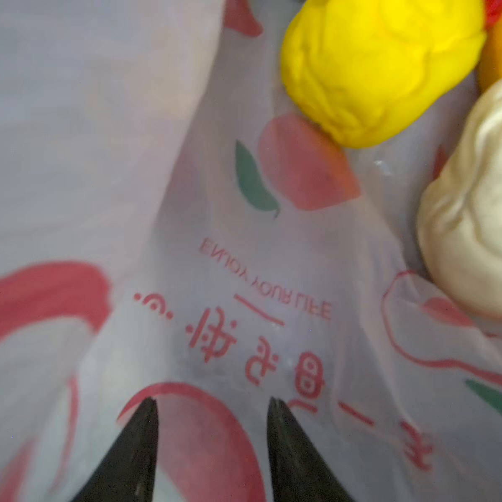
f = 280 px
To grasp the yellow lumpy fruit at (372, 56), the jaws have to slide right.
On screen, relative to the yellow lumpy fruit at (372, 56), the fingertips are lower.
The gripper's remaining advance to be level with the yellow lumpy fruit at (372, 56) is 5.2 centimeters.
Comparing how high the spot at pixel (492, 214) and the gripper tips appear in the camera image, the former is higher.
